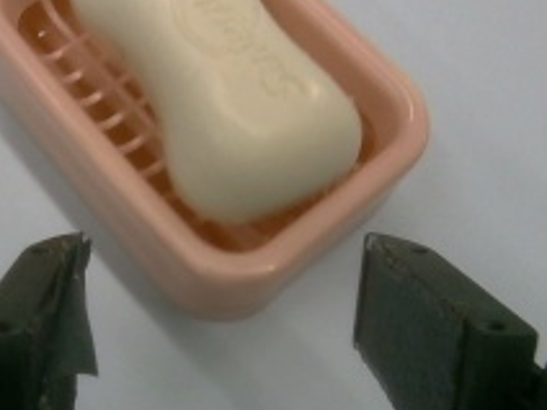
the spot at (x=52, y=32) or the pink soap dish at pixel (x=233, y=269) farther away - The spot at (x=52, y=32).
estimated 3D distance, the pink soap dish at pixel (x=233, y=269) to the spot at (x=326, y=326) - 0.048 m.
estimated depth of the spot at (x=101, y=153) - 0.139 m.
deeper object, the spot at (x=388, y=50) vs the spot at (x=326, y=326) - The spot at (x=388, y=50).
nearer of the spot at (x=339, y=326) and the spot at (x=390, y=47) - The spot at (x=339, y=326).
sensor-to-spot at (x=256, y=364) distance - 0.156 m.
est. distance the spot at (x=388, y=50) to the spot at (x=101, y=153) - 0.117 m.
